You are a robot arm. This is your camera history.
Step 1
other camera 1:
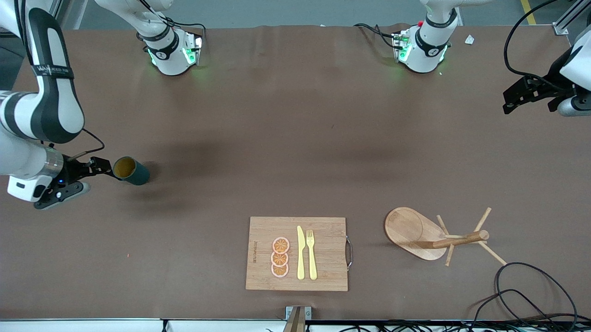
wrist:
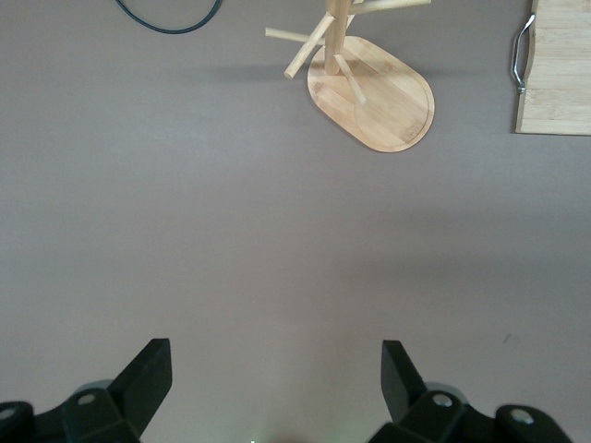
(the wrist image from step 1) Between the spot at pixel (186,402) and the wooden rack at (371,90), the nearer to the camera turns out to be the wooden rack at (371,90).
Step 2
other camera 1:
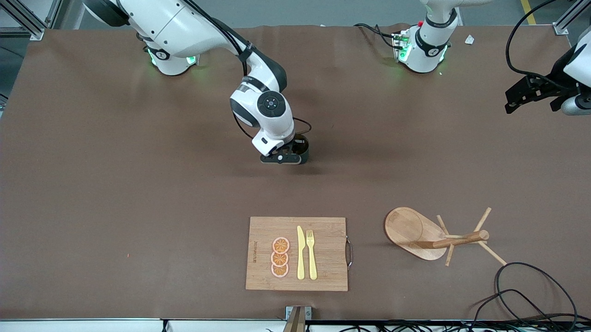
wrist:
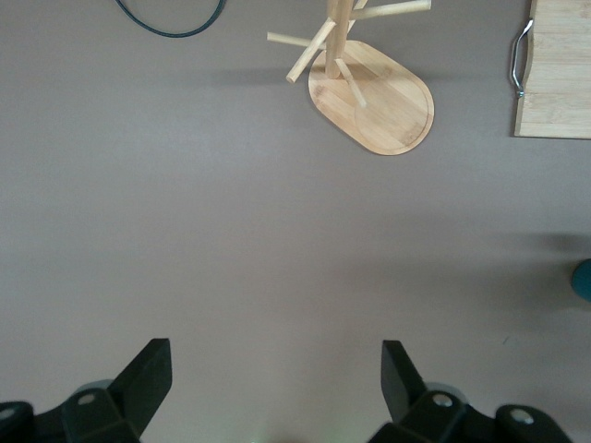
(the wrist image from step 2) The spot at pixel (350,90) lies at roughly 59 cm from the camera.
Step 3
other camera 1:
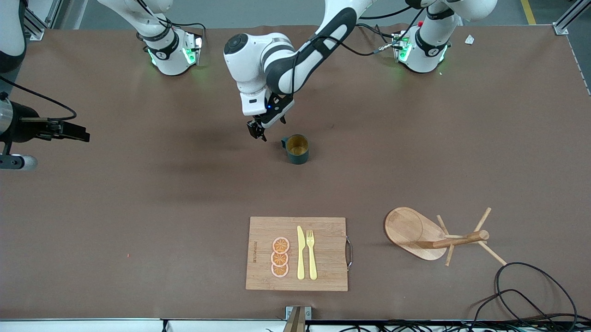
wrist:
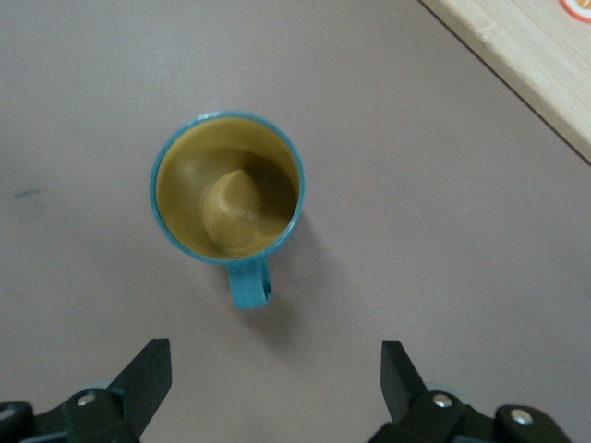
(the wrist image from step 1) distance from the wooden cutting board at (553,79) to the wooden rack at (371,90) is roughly 28 cm
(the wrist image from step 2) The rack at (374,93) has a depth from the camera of 58 cm.
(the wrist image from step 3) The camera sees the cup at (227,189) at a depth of 28 cm.
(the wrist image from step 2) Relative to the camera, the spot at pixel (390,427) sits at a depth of 9 cm.
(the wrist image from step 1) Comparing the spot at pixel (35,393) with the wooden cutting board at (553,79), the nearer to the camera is the wooden cutting board at (553,79).
